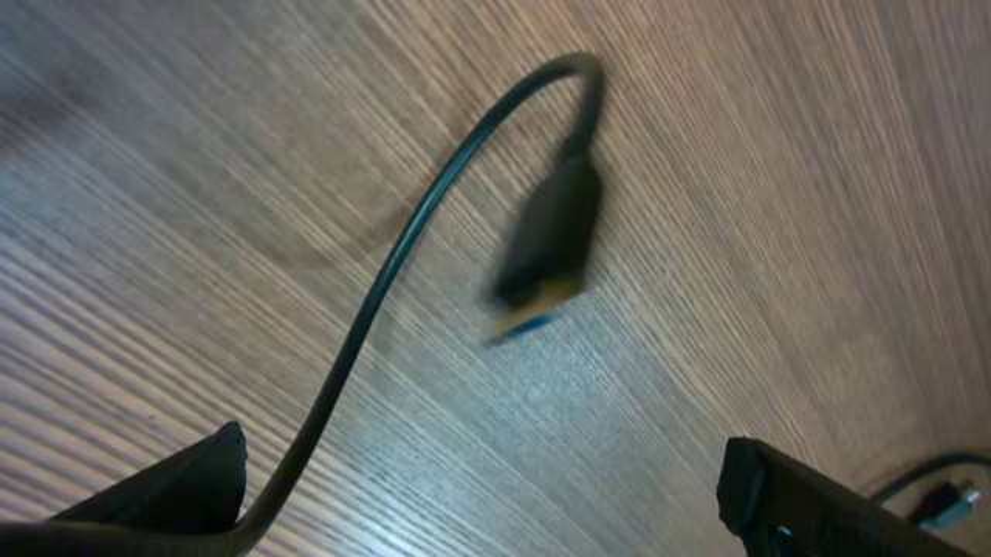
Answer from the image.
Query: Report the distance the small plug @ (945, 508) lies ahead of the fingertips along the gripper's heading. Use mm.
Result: 158
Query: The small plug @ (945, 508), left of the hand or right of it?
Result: right
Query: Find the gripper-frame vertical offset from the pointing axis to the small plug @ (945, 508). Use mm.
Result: down: 195
